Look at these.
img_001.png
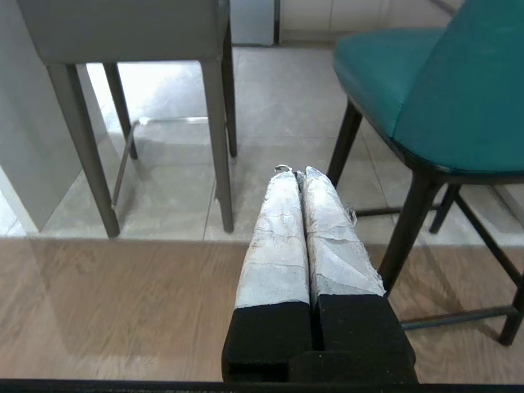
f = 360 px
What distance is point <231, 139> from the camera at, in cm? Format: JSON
{"estimate_cm": 136.7}
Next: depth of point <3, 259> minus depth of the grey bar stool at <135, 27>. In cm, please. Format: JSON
{"estimate_cm": 31.8}
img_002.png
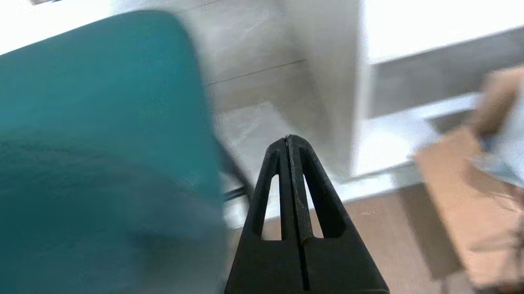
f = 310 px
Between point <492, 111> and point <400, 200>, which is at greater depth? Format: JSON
{"estimate": "point <400, 200>"}
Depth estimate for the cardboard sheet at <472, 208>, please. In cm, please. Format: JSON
{"estimate_cm": 59.7}
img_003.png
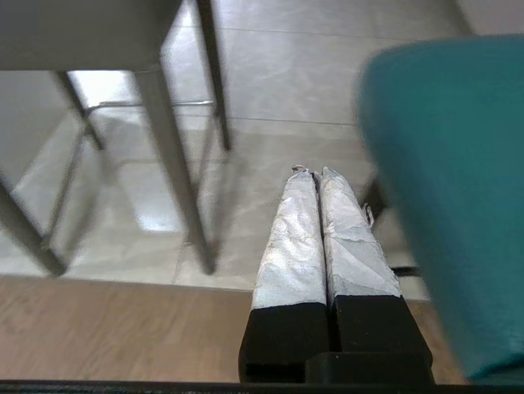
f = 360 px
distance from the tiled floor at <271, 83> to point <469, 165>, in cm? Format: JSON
{"estimate_cm": 118.2}
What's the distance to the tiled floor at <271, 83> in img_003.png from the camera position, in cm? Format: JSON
{"estimate_cm": 133.6}
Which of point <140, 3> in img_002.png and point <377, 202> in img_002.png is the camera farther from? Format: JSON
{"estimate": "point <140, 3> in img_002.png"}
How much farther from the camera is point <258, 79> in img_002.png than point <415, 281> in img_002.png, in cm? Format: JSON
{"estimate_cm": 51.1}
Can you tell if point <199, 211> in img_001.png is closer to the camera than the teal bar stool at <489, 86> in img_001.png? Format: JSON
{"estimate": false}
